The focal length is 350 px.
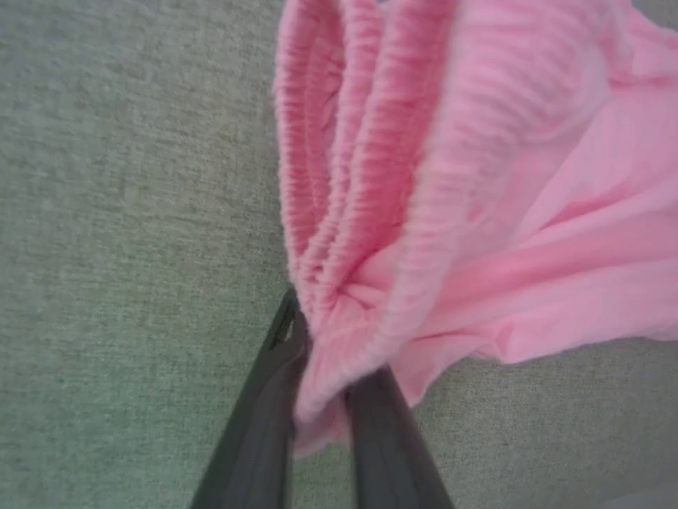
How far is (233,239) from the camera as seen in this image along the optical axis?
0.102 metres

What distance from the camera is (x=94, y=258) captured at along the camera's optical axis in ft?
0.298

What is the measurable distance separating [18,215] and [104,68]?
1.75 inches

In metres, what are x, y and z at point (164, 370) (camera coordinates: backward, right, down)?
(-0.100, -0.051, 0.034)

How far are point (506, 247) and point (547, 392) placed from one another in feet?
0.267

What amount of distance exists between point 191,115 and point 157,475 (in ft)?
0.353

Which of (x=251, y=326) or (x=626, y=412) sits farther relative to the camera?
(x=626, y=412)

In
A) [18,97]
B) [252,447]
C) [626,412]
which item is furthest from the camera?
[626,412]

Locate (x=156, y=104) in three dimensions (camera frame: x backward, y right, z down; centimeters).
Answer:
(-9.3, -5.0, -4.1)

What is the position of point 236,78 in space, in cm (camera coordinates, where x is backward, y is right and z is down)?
(-9.9, -3.0, -5.2)

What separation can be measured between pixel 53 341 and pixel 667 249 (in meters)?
0.227

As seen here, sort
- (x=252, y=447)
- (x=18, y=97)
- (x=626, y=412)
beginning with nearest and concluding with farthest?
(x=252, y=447) < (x=18, y=97) < (x=626, y=412)

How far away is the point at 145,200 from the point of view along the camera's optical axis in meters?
0.093

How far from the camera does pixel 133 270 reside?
0.309 ft

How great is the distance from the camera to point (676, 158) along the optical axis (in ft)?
0.468

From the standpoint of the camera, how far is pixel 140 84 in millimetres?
91

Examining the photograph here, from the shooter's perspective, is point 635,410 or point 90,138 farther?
point 635,410

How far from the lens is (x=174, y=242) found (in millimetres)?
97

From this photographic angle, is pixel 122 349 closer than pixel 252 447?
No

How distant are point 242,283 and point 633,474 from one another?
243mm

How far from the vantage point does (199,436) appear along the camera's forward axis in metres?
0.106

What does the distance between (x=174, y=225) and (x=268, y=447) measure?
0.215 ft

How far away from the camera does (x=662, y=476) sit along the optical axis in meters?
0.211
